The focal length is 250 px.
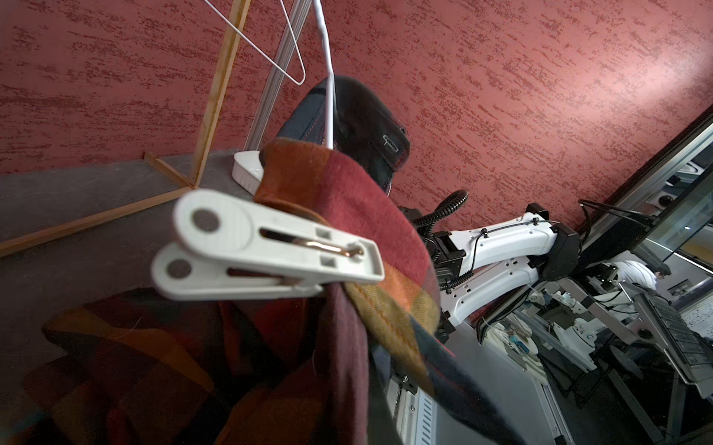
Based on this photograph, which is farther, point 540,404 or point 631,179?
point 540,404

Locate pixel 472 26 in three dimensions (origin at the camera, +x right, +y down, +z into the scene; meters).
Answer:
(0.309, -0.475, 0.651)

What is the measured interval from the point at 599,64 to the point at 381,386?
0.88m

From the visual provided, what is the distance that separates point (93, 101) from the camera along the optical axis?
46.7cm

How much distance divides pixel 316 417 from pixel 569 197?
0.88m

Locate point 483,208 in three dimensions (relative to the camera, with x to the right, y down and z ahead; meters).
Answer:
(0.398, -0.035, 0.768)

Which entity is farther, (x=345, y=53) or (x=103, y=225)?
(x=345, y=53)

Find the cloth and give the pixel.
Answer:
(347, 200)

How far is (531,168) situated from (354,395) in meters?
0.83

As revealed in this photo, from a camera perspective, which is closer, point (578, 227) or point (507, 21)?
point (507, 21)

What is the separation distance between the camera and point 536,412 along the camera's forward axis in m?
0.70

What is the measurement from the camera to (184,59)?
0.56m

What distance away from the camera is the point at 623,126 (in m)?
0.61

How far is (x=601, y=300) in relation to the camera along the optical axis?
2.300ft

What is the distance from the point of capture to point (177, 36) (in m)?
0.52

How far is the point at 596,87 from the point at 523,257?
1.556 feet

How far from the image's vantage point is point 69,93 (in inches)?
17.00

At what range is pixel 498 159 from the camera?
0.72 meters
